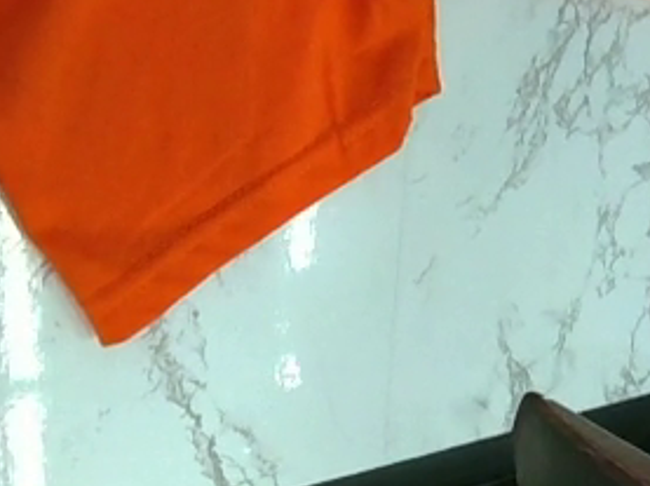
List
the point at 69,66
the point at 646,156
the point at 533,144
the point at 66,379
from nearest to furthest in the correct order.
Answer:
the point at 69,66, the point at 66,379, the point at 533,144, the point at 646,156

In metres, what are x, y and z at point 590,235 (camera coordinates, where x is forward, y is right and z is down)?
(0.404, 0.113, -0.002)

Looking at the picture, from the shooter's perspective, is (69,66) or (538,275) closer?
(69,66)

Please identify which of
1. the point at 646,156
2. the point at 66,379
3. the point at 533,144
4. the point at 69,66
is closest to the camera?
the point at 69,66

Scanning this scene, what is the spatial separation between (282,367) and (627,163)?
18.4cm

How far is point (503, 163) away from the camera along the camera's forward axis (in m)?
0.365

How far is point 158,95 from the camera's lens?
27.3 cm

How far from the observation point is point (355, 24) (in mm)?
304

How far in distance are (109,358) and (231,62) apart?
0.326 feet

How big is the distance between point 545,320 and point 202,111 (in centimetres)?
19.1

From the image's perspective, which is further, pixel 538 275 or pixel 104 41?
pixel 538 275

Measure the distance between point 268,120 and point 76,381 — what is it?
0.335 ft

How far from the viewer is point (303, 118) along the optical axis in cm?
30.3

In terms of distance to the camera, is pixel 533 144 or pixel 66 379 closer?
pixel 66 379

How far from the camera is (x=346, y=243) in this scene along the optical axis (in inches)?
12.95

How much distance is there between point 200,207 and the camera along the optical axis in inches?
11.36

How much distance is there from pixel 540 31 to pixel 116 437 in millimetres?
218

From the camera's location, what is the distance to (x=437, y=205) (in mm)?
350

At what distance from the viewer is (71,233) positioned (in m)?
0.264

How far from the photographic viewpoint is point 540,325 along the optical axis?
0.399 metres

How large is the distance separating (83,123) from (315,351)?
12.1 cm

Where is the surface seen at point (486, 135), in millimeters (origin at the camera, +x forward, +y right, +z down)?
(357, 60, -40)

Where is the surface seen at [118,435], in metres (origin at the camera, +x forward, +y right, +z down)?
(0.292, -0.067, 0.063)
